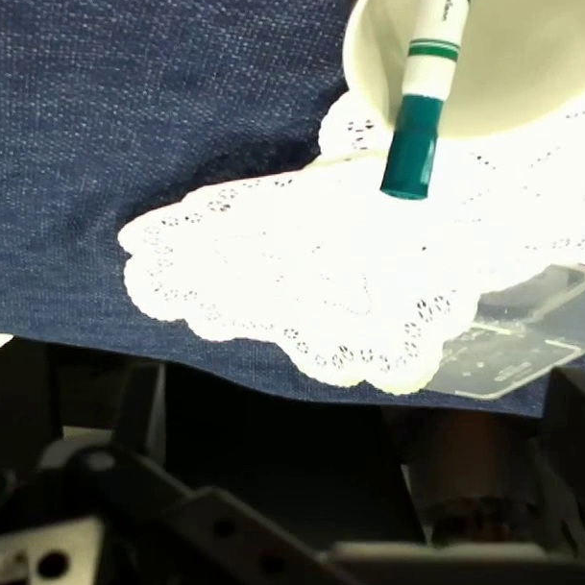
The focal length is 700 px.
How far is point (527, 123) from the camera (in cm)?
25.2
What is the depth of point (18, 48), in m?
0.34
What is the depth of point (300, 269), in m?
0.49
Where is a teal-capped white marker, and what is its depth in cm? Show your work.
Position in the image: (428, 76)
Endpoints: (403, 74), (451, 84)
Size in the image = √((451 - 403)² + (84 - 74)²) = 49 px
Actual size ≈ 1.6 cm
Depth = focal length · actual size / size in the image = 700 · 1.6 / 49 = 22.9 cm
